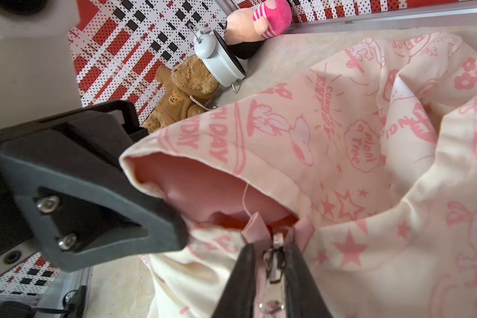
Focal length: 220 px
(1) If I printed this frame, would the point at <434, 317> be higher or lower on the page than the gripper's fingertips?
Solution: Lower.
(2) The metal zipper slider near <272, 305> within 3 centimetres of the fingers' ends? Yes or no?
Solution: Yes.
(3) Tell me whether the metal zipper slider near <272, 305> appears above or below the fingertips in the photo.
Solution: Below.
